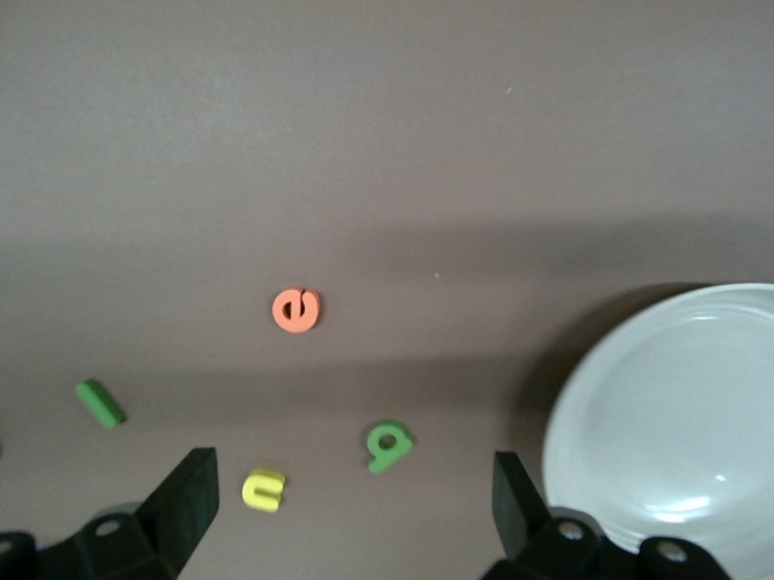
The TCP must translate sideways to align with the plate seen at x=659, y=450, by 18 cm right.
The gripper's remaining advance to be level with the plate is 11 cm.
